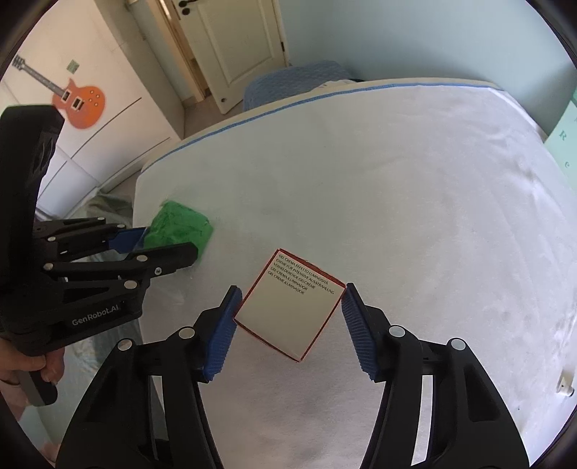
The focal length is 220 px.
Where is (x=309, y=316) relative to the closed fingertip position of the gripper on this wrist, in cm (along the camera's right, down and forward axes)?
(0.7, 0.1, -3.0)

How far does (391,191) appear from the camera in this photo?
162mm

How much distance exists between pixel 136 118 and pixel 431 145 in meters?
1.557

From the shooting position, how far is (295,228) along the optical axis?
6.33 inches

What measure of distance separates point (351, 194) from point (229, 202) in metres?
0.098

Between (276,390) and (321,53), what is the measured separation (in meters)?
1.426

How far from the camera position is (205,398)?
4.75 inches

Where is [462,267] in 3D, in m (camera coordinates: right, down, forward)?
(0.129, 0.023, 0.130)

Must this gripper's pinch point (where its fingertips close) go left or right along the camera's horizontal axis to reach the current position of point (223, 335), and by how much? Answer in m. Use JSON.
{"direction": "left", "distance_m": 0.031}

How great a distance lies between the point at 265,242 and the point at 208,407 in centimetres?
13.4

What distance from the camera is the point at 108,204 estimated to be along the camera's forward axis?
2.678 ft

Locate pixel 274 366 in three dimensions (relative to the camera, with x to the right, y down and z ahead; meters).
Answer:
(-0.011, 0.084, 0.126)

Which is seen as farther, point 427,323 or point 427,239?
point 427,239

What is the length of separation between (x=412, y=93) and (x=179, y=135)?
1.544 m

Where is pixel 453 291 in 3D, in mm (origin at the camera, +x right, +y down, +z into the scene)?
(117, 40, 125)

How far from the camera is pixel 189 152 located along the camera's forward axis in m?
0.211

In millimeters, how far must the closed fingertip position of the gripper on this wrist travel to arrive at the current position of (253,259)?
44

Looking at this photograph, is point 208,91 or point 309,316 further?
point 208,91

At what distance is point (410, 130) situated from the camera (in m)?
0.185

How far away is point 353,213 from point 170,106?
5.530 feet

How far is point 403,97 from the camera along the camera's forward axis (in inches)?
8.16

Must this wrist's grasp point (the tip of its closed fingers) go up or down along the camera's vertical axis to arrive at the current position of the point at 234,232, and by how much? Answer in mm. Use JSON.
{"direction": "up", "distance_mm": 39}

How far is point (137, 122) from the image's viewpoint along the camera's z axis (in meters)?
1.045

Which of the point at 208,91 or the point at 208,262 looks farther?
the point at 208,91

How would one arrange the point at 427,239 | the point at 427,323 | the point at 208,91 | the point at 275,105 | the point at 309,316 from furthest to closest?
the point at 208,91, the point at 275,105, the point at 427,239, the point at 427,323, the point at 309,316

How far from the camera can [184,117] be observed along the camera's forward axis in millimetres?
1503

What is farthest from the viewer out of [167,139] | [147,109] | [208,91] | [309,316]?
[208,91]
